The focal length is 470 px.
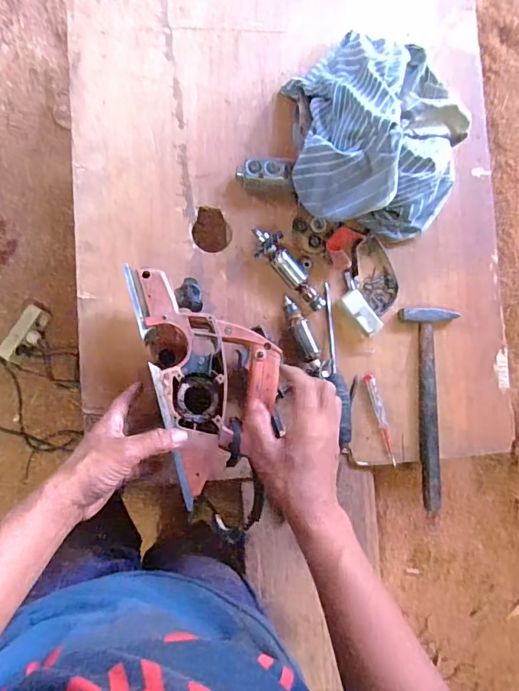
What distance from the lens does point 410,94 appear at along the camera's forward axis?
0.633 metres

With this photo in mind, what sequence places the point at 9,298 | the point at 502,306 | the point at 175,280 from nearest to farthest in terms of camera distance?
the point at 175,280 < the point at 502,306 < the point at 9,298

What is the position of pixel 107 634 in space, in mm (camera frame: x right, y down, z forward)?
(-138, 262, 429)

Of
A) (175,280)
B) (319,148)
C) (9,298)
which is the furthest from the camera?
(9,298)

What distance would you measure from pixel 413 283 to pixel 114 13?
58.4cm

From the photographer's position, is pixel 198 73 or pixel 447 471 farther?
pixel 447 471

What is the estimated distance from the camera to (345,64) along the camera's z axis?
614 millimetres

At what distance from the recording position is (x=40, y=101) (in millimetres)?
1319

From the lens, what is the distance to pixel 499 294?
2.441 ft

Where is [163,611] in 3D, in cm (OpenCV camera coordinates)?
(-9.5, 26.5, 47.3)

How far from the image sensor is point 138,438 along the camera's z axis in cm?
48.1

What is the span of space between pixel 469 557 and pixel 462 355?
0.373 metres

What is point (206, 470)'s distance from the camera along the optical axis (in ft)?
1.735

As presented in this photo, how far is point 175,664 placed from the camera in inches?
14.47

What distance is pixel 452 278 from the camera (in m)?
0.734

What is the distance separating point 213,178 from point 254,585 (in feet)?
1.905

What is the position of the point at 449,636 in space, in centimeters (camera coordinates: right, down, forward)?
(33.5, 51.3, 83.6)

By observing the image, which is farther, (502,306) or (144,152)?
(502,306)

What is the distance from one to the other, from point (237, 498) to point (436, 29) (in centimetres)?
79.9

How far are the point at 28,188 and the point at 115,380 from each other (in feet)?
3.135

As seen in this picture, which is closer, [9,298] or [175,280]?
[175,280]

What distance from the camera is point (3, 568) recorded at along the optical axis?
391 mm

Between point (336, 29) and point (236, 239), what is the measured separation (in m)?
0.371
